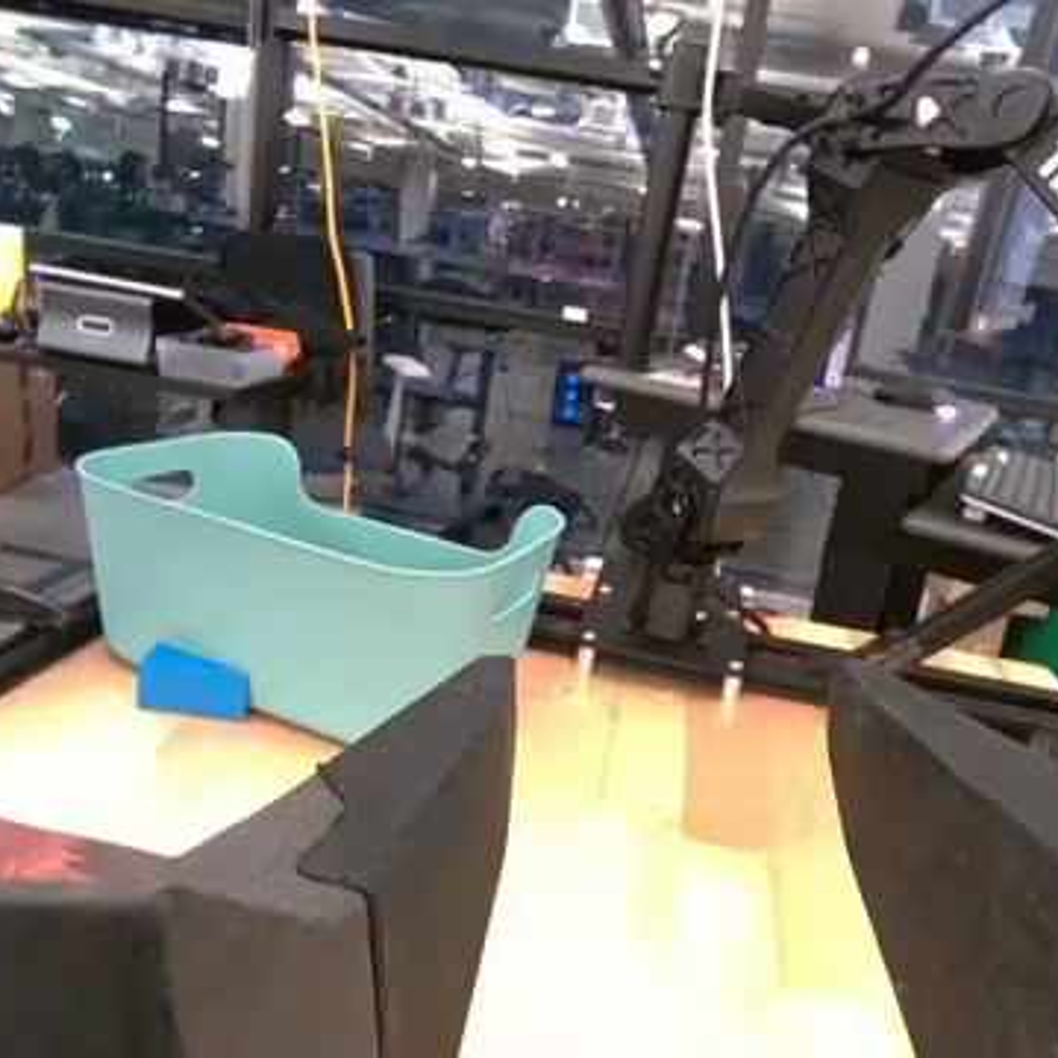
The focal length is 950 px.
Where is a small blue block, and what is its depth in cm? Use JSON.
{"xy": [189, 686], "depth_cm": 53.0}
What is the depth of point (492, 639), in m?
0.539
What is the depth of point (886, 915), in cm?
8.9
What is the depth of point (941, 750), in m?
0.079
